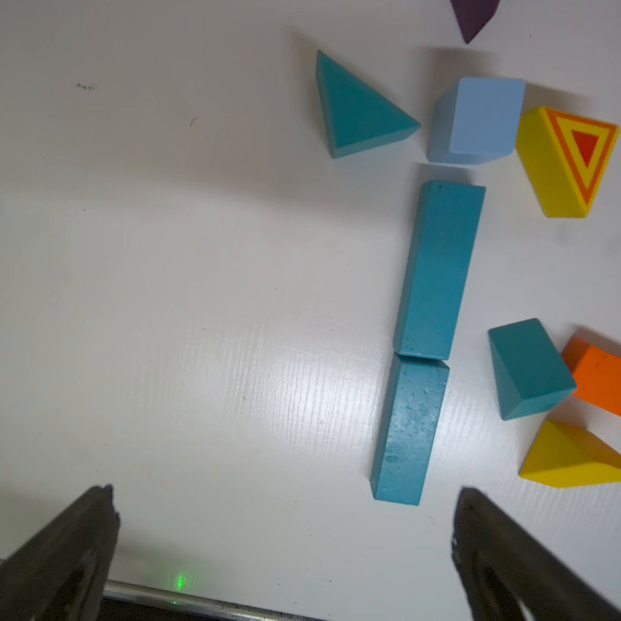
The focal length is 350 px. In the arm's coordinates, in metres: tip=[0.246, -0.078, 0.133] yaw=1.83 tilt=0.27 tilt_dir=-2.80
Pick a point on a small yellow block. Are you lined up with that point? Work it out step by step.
Small yellow block: pixel (570, 460)
Spot straight below the gripper: (289, 354)
Offset right in the image ≈ 0.158 m
Offset up in the image ≈ -0.048 m
Image right, in the arm's axes = (cos(yaw), sin(yaw)) = (cos(1.83), sin(1.83)) = (-0.256, 0.967)
Image up, in the arm's axes = (-sin(yaw), cos(yaw)) = (-0.967, -0.256)
Move = offset right * image right + offset up * image up = 0.158 * (-0.256, 0.967) + (-0.048) * (-0.967, -0.256) = (0.006, 0.165) m
Target = tip + move = (0.246, -0.078) + (0.006, 0.165) = (0.252, 0.087) m
Distance to move = sqrt(0.006^2 + 0.165^2) = 0.165 m
Lined up (within 0.02 m)? 0.165 >= 0.02, so no
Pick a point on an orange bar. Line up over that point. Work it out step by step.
Orange bar: pixel (618, 386)
Spot straight below the gripper: (289, 354)
Offset right in the image ≈ 0.186 m
Offset up in the image ≈ -0.011 m
Image right, in the arm's axes = (cos(yaw), sin(yaw)) = (cos(1.83), sin(1.83)) = (-0.256, 0.967)
Image up, in the arm's axes = (-sin(yaw), cos(yaw)) = (-0.967, -0.256)
Move = offset right * image right + offset up * image up = 0.186 * (-0.256, 0.967) + (-0.011) * (-0.967, -0.256) = (-0.037, 0.183) m
Target = tip + move = (0.246, -0.078) + (-0.037, 0.183) = (0.209, 0.105) m
Distance to move = sqrt((-0.037)^2 + 0.183^2) = 0.187 m
Already lined up (within 0.02 m)? 0.187 >= 0.02, so no
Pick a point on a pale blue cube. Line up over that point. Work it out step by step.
Pale blue cube: pixel (476, 117)
Spot straight below the gripper: (289, 354)
Offset right in the image ≈ 0.086 m
Offset up in the image ≈ 0.117 m
Image right, in the arm's axes = (cos(yaw), sin(yaw)) = (cos(1.83), sin(1.83)) = (-0.256, 0.967)
Image up, in the arm's axes = (-sin(yaw), cos(yaw)) = (-0.967, -0.256)
Move = offset right * image right + offset up * image up = 0.086 * (-0.256, 0.967) + 0.117 * (-0.967, -0.256) = (-0.135, 0.053) m
Target = tip + move = (0.246, -0.078) + (-0.135, 0.053) = (0.111, -0.025) m
Distance to move = sqrt((-0.135)^2 + 0.053^2) = 0.145 m
Already lined up (within 0.02 m)? 0.145 >= 0.02, so no
